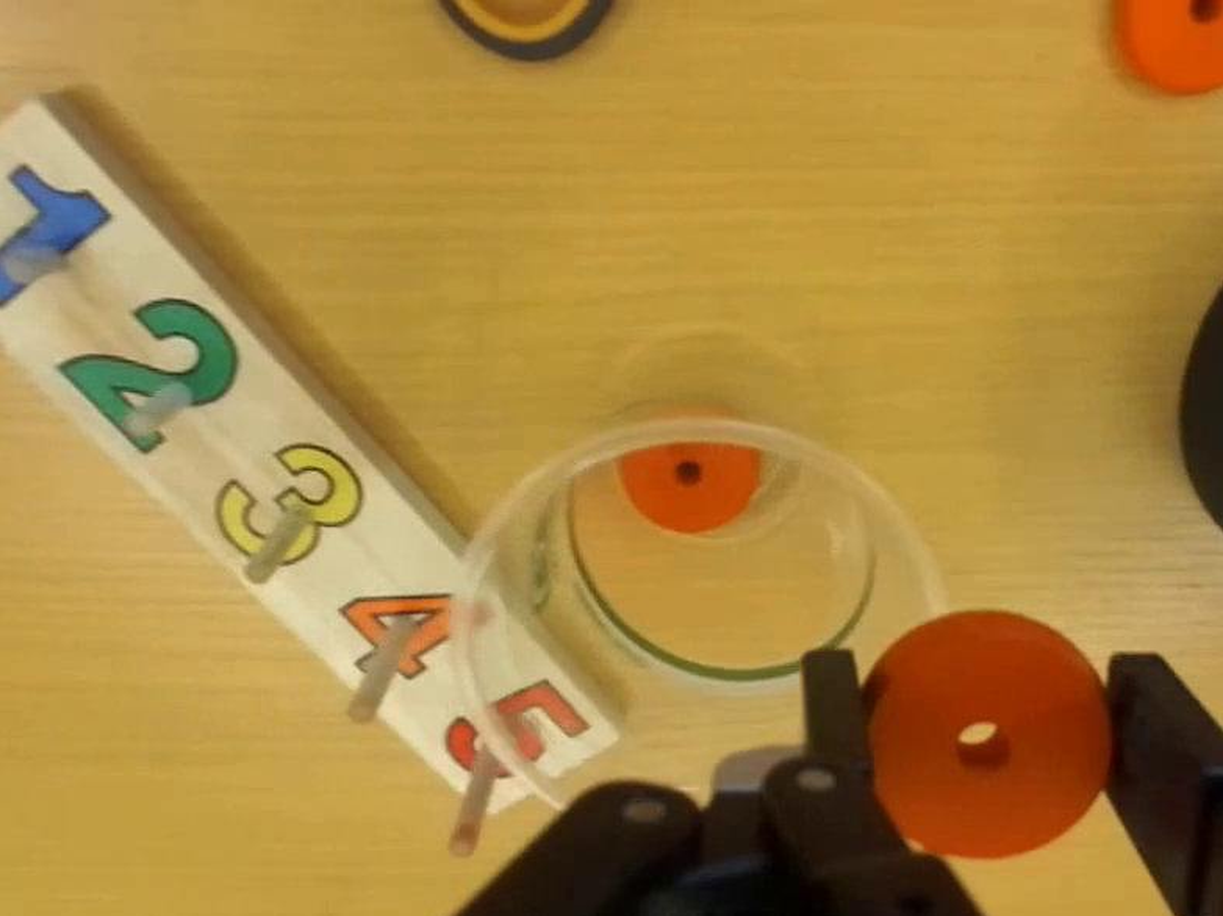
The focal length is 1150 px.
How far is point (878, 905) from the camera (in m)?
0.10
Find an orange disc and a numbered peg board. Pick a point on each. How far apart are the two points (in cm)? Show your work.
Orange disc: at (986, 797), depth ≈ 16.3 cm
Numbered peg board: at (150, 368), depth ≈ 28.5 cm
Gap in the image plane ≈ 20.3 cm
Depth gap = 28.5 - 16.3 = 12.2 cm
Total distance = sqrt(gap in the image plane^2 + depth gap^2) = sqrt(20.3^2 + 12.2^2) = 23.7 cm
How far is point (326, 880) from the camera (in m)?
0.38
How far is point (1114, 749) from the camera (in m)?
0.16
